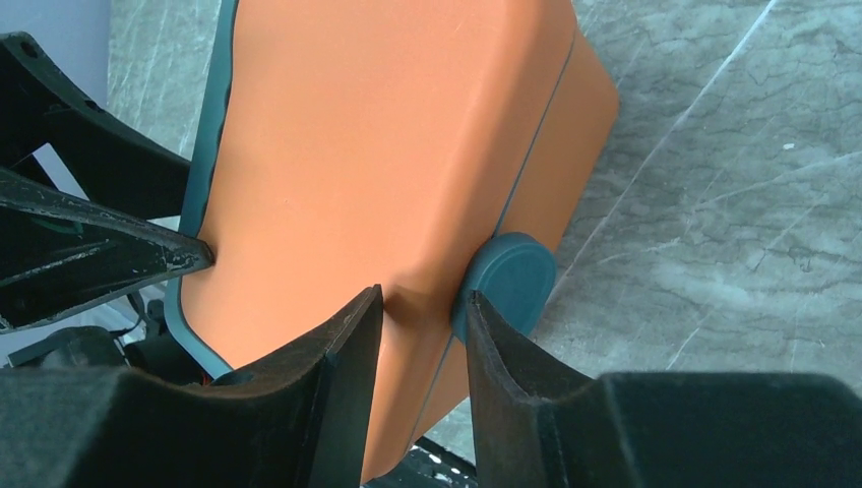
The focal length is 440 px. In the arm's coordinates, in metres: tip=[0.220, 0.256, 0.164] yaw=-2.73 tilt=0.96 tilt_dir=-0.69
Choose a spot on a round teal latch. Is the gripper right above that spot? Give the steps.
Round teal latch: pixel (512, 264)
Where the gripper would land: (421, 297)
Offset right in the image ≈ 0.022 m
Offset up in the image ≈ 0.010 m
Image right, in the arm's axes = (cos(yaw), sin(yaw)) = (cos(-2.73), sin(-2.73)) = (-0.916, -0.400)
Image up, in the arm's axes = (-sin(yaw), cos(yaw)) = (0.400, -0.916)
Move = offset right × image right + offset up × image up = 0.022 × (-0.916, -0.400) + 0.010 × (0.400, -0.916) = (-0.016, -0.018) m
Goal = tip + move = (0.220, 0.256) + (-0.016, -0.018) = (0.204, 0.238) m
Distance to move = √((-0.016)² + (-0.018)²) = 0.024 m
Lined up (within 0.02 m)? 0.024 ≥ 0.02, so no
